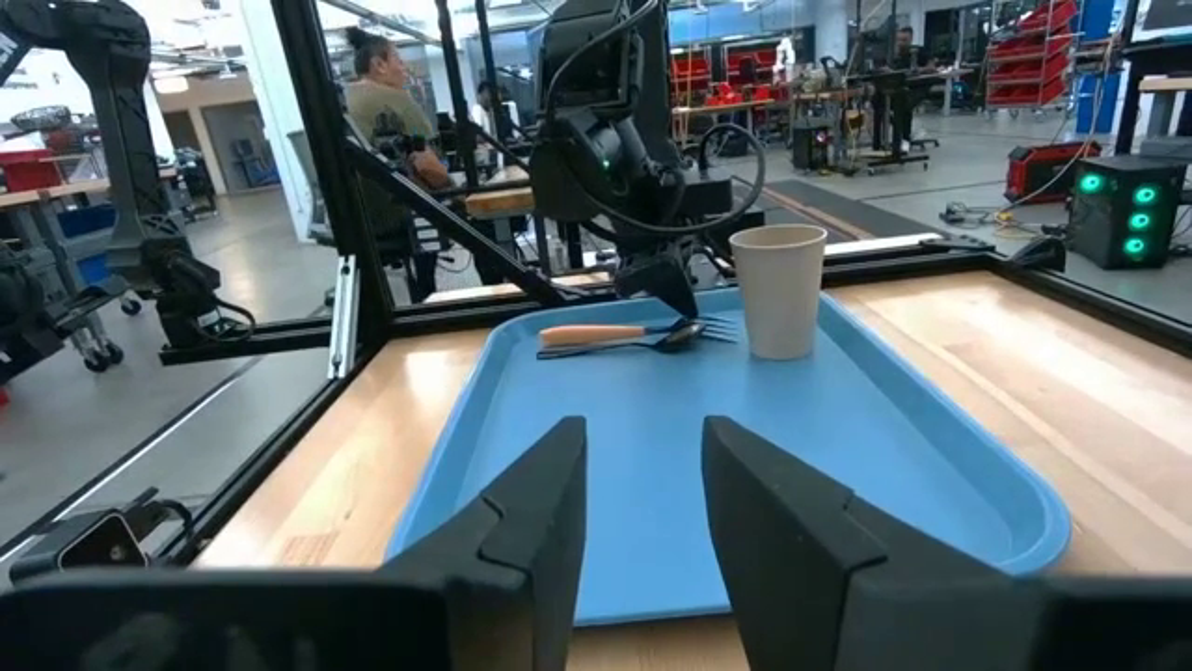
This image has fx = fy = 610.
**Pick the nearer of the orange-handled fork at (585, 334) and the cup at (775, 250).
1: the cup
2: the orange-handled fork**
1: the cup

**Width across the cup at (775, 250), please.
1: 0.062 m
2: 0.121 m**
1: 0.062 m

